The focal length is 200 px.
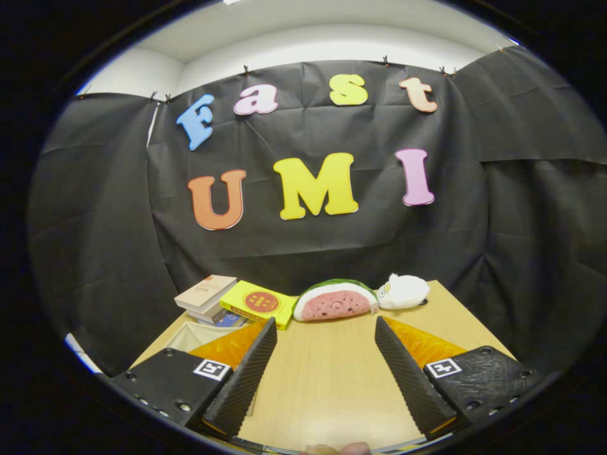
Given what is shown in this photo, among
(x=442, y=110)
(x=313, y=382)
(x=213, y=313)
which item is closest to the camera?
(x=313, y=382)

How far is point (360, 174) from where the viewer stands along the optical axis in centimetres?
87.0

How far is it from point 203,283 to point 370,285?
81.1 cm

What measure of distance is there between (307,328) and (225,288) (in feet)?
1.286

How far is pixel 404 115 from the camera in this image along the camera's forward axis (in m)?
0.784

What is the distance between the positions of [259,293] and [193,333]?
1.135 feet

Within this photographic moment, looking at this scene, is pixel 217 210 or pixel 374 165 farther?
pixel 217 210

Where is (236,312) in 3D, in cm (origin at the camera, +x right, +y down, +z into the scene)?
(-25.2, 34.7, 65.1)

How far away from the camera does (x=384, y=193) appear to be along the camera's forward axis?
86.5 centimetres

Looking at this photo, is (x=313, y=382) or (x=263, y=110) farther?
(x=263, y=110)

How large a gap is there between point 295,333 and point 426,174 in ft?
3.187

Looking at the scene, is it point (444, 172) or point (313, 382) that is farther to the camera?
point (444, 172)

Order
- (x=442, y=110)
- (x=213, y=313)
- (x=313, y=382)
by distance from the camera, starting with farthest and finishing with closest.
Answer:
(x=442, y=110) > (x=213, y=313) > (x=313, y=382)

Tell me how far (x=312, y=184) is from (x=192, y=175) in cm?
66.3

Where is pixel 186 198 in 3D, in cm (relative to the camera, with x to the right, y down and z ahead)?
(-65.3, -18.1, 97.8)

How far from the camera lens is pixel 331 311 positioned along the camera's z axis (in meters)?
0.631

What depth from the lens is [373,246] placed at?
90.7 cm

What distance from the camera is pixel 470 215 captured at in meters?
0.805

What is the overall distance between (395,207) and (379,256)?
27.7 cm

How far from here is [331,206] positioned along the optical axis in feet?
2.974

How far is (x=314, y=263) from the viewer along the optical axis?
37.12 inches

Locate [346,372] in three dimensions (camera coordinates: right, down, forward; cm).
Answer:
(9.1, 42.6, 38.1)

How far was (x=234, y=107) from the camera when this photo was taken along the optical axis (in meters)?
0.872
